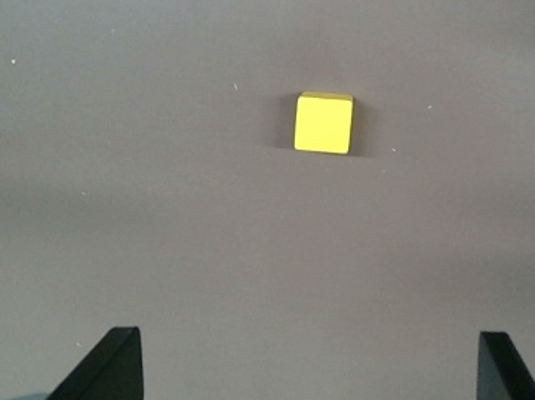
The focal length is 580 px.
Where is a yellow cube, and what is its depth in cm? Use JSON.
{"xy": [325, 113], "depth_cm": 52.6}
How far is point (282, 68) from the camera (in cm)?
56.1
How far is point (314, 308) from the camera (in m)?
0.608
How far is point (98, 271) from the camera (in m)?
0.601
